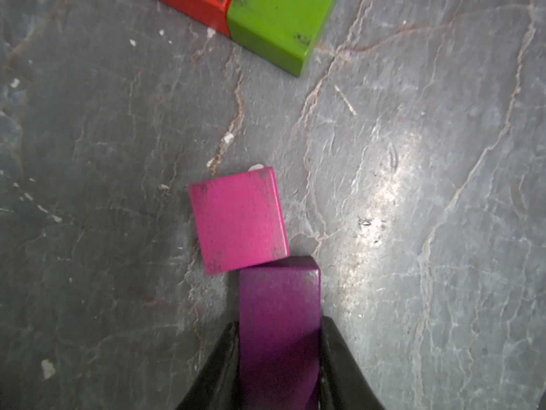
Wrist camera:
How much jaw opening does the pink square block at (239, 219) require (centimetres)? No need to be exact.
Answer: 3 centimetres.
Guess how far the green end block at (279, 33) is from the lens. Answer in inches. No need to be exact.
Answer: 3 inches.
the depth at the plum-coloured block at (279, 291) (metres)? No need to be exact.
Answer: 0.08 metres.
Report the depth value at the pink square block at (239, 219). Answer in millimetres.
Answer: 81 millimetres.
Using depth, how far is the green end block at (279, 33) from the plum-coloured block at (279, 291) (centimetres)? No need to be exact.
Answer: 8 centimetres.
